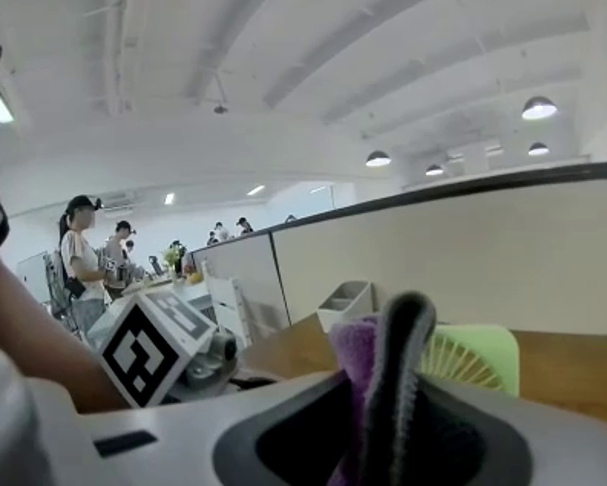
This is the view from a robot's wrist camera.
Q1. Depth estimate for the cloth at (360, 351), please.
A1. The depth is 0.3 feet.

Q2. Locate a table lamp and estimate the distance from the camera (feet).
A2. There isn't a table lamp in this view.

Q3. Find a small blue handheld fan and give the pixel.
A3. I don't see any small blue handheld fan in this image.

